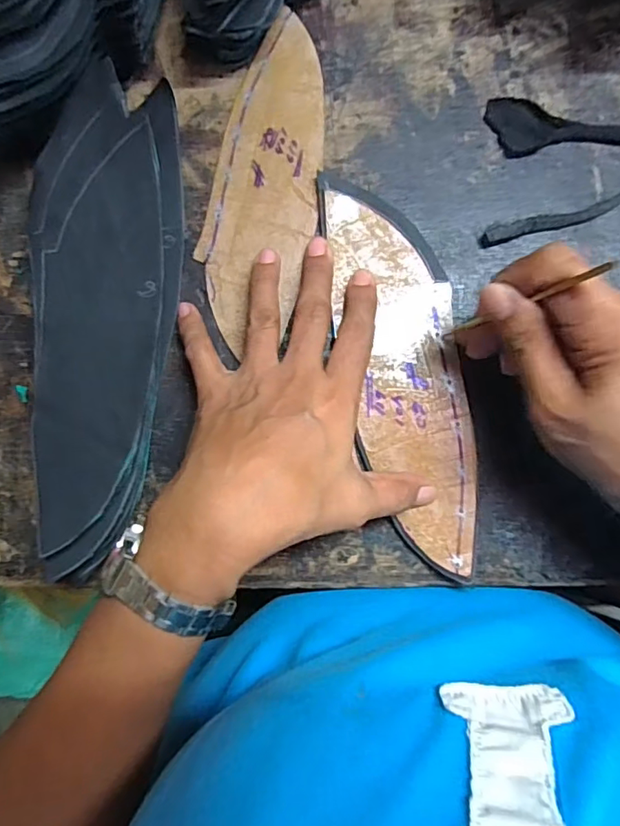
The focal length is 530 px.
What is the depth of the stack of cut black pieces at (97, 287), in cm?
29.1
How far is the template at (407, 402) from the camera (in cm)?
29.0
